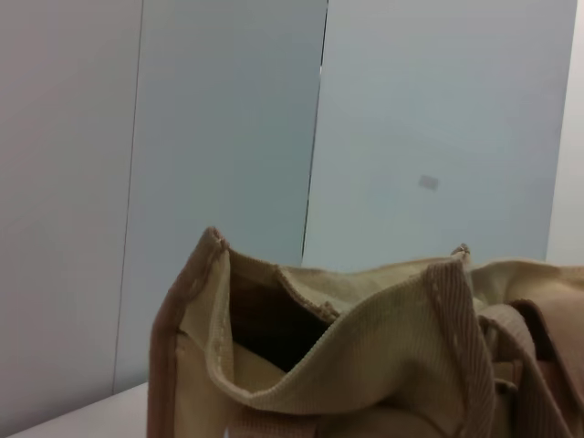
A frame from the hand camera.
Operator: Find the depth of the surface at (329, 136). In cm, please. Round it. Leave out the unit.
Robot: 83
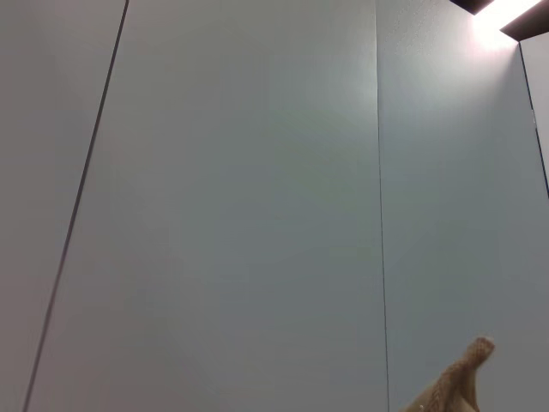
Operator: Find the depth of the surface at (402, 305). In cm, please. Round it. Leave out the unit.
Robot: 66
